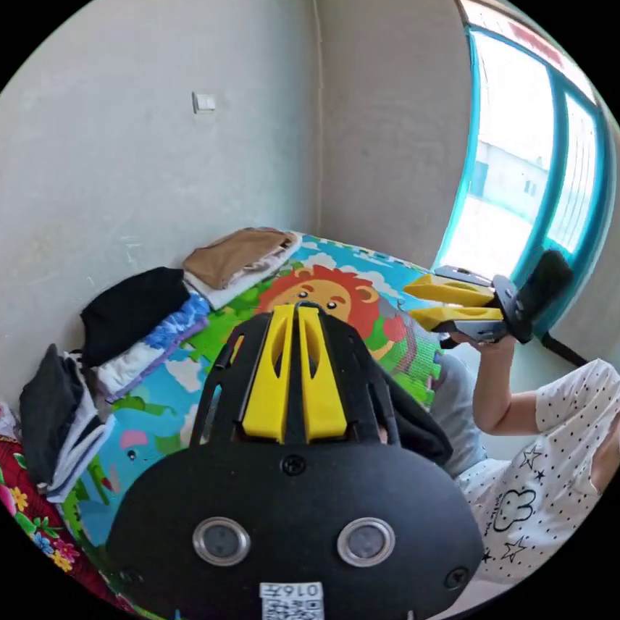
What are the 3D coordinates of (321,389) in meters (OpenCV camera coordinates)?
(0.005, 0.030, 0.074)

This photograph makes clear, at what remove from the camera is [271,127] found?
823 millimetres

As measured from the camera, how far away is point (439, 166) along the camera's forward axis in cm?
103.5

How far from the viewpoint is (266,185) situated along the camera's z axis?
100.8cm

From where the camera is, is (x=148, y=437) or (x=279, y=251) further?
(x=279, y=251)

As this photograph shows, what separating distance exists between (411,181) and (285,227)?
985 mm

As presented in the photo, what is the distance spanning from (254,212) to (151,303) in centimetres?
78.9

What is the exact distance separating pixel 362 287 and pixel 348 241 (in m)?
1.208

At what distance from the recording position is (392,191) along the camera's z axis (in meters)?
1.296

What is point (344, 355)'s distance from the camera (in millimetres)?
89

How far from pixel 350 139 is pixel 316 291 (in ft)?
4.319

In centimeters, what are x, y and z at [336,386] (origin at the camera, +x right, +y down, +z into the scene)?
(1.0, 2.9, 7.6)

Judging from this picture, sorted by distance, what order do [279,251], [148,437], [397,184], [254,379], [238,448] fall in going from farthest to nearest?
[397,184]
[279,251]
[148,437]
[254,379]
[238,448]

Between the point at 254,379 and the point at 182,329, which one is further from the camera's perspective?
the point at 182,329

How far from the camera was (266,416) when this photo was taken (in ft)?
0.211

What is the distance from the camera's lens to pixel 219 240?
2.614 ft

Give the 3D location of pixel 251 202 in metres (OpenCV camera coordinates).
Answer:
(-0.308, -0.575, 0.974)

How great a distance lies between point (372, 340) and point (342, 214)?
138.5cm

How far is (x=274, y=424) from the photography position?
6.2 cm

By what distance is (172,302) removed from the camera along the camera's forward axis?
1.521 ft

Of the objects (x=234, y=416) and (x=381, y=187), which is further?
(x=381, y=187)

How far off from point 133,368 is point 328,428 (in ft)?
1.792

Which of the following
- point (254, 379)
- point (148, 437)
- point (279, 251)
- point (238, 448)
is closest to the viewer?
point (238, 448)
